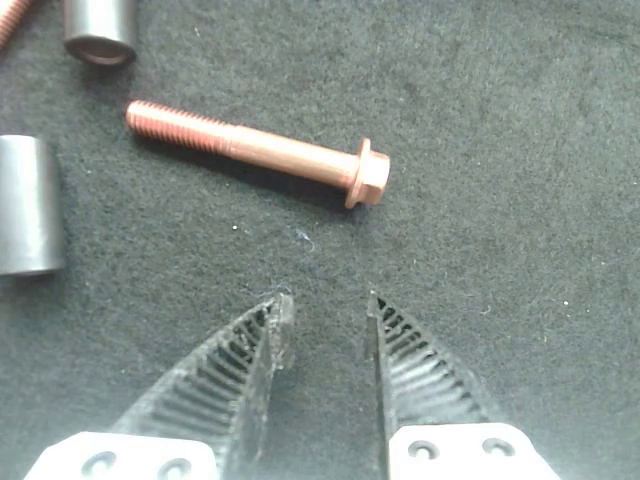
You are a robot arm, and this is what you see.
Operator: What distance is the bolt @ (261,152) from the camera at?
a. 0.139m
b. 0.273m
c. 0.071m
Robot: a. 0.139m
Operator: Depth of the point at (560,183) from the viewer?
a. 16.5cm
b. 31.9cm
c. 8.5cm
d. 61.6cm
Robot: a. 16.5cm
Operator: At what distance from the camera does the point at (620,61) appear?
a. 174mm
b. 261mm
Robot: a. 174mm
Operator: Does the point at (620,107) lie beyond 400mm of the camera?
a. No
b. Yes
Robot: a. No
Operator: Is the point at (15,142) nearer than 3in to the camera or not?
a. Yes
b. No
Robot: b. No
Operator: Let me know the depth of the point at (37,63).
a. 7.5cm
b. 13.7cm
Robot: b. 13.7cm
